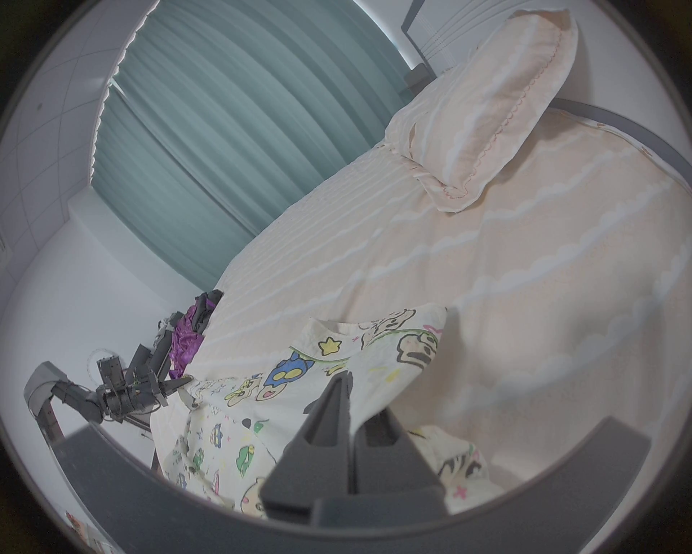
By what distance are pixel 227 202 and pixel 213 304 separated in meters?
1.109

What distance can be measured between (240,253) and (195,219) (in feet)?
2.387

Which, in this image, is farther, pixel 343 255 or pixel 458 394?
pixel 343 255

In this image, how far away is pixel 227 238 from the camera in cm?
165.1

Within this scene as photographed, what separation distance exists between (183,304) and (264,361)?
8.987 feet

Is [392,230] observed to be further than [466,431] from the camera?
Yes

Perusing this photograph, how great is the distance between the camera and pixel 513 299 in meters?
0.110

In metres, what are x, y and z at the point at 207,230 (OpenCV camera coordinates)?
(-1.396, -0.474, 1.586)

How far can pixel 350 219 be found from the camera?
14.80 inches

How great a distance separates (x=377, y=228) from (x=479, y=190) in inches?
6.04

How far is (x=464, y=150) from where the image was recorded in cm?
19.0

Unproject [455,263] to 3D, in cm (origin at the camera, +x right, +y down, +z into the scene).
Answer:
(10.5, -1.4, 16.4)

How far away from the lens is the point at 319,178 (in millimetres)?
1270

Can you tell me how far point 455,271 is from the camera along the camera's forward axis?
0.518 feet

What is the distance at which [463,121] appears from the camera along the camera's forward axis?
176mm

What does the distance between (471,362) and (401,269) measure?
11.7cm

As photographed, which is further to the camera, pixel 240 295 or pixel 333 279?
pixel 240 295

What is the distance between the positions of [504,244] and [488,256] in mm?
21

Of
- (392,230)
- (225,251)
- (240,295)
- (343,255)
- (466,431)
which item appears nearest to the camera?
(466,431)

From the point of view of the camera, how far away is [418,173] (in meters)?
0.305

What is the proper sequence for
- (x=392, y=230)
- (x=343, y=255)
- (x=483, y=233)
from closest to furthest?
(x=483, y=233) → (x=392, y=230) → (x=343, y=255)

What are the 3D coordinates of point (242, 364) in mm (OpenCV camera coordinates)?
(-183, 154, 287)

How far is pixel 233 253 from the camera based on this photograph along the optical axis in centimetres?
177.6
